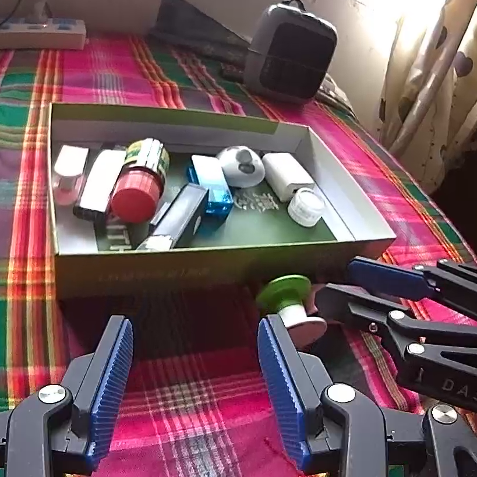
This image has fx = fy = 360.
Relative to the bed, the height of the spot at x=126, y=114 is three centimetres.
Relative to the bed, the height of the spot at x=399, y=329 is six centimetres.
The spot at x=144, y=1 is six centimetres above the bed.
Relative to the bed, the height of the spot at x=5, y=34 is two centimetres.
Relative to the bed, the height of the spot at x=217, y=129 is two centimetres.
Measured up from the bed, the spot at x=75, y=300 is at zero centimetres.
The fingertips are five centimetres off the bed.
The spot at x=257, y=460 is zero centimetres above the bed.
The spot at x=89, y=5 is four centimetres above the bed.
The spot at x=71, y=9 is three centimetres above the bed.
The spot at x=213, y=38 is three centimetres above the bed.
